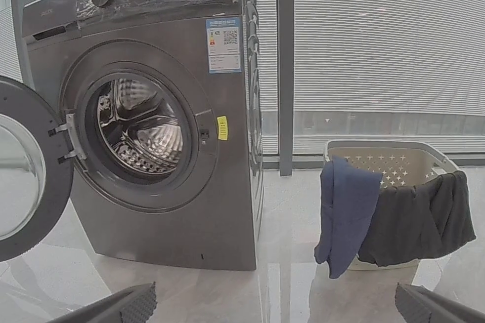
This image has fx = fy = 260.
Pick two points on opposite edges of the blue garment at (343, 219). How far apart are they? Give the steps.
Physical size ≈ 12.0 cm
Edge pixels: (321, 214), (369, 225)
Size in pixels = √((369 - 321)² + (225 - 214)²) = 49 px
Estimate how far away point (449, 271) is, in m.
0.708
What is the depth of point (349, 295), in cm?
67.6
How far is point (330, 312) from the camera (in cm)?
63.2
